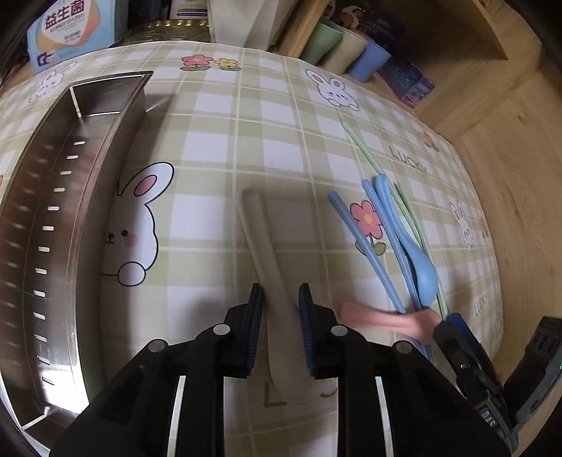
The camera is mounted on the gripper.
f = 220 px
[request] Please report the distance between the lens and the spot at pixel column 210, row 232. Give it in cm.
[reply] 13.3 cm
[request] How far is the spot at pixel column 374, row 231 to the spot at pixel column 287, row 122? Give it in cm.
[reply] 13.5 cm
[request] Estimate the distance between the camera and the spot at pixel column 118, row 324. Give it in cm.
[reply] 9.3 cm
